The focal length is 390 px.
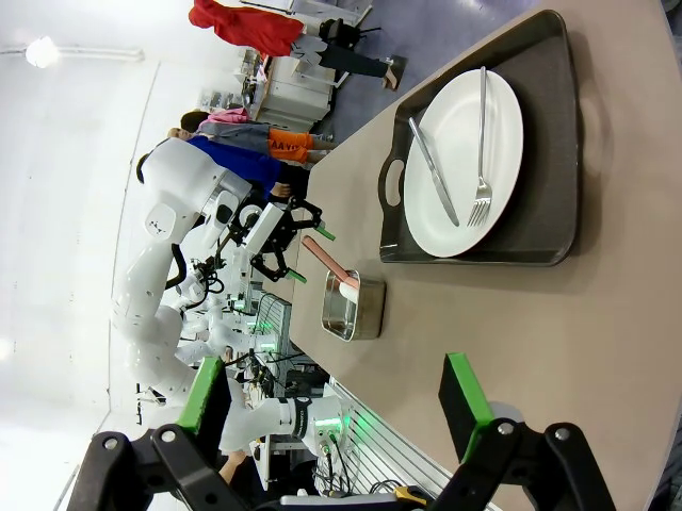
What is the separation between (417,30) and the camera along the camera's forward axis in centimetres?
245.1

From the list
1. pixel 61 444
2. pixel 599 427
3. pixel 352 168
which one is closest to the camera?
pixel 599 427

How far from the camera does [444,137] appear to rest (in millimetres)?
530

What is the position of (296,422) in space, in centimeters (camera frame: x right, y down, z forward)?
(-13.2, 46.5, 105.9)

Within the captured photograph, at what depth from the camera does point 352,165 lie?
0.923 m

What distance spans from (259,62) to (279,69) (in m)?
0.576

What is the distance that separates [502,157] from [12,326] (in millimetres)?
5358

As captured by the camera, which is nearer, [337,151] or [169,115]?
[337,151]

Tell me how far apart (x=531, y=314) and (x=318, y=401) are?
2.893ft

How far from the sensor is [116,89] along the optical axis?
392.5cm

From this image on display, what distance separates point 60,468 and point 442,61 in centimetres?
557.2

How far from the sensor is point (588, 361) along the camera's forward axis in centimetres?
29.0

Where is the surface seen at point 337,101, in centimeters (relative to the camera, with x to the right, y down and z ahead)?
(-5.4, -177.3, 402.0)

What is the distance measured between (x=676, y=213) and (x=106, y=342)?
504.1cm

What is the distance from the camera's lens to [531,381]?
35.0 cm

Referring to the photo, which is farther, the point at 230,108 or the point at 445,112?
the point at 230,108

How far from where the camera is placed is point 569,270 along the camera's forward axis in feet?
1.075

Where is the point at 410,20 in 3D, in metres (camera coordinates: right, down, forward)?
(0.530, -1.869, 2.555)

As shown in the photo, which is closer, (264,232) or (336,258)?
(264,232)

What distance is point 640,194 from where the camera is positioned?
25.7cm

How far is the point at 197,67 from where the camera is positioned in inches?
169.85

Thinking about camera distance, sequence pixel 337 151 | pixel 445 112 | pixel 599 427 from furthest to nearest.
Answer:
1. pixel 337 151
2. pixel 445 112
3. pixel 599 427

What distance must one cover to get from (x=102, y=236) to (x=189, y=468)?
482.5 centimetres
